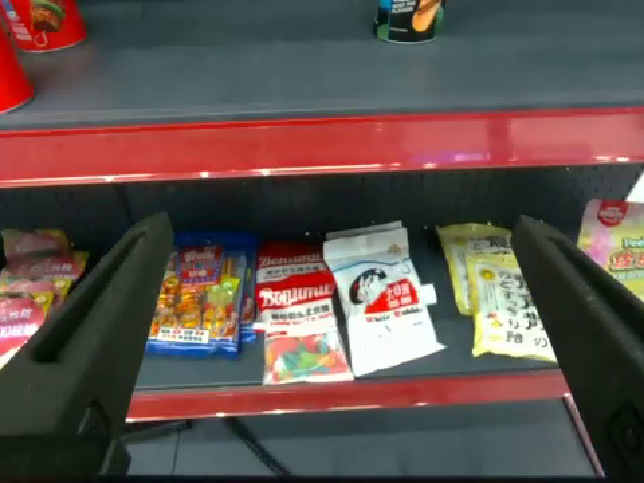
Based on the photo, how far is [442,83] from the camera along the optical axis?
1.146 feet

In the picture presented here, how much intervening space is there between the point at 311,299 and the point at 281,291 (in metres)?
0.051

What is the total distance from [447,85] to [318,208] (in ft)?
1.428

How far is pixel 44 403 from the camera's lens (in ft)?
0.218

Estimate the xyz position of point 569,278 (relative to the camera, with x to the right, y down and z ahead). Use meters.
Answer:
(0.055, 0.008, 0.099)

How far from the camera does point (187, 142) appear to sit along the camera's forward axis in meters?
0.316

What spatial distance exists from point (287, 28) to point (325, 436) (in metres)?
0.809

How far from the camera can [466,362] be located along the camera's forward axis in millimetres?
633

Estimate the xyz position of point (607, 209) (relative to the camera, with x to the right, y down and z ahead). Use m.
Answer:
(0.382, -0.042, 0.597)

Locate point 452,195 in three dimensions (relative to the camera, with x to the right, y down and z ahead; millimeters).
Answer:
(226, -79, 767)

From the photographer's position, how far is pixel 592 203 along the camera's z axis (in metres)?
0.600

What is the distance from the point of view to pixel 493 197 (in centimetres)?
77.5

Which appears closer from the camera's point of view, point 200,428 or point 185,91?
point 185,91

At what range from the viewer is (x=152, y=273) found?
0.108 metres

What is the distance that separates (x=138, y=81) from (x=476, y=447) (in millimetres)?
941

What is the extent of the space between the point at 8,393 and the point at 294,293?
1.945 ft

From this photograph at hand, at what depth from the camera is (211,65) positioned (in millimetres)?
386

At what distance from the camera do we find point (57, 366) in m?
0.074

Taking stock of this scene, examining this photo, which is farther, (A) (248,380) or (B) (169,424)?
(B) (169,424)

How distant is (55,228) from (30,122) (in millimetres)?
528

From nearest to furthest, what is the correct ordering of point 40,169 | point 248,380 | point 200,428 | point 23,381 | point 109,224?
point 23,381 → point 40,169 → point 248,380 → point 109,224 → point 200,428

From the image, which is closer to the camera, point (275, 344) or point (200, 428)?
point (275, 344)

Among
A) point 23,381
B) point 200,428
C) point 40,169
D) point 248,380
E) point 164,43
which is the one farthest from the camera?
point 200,428
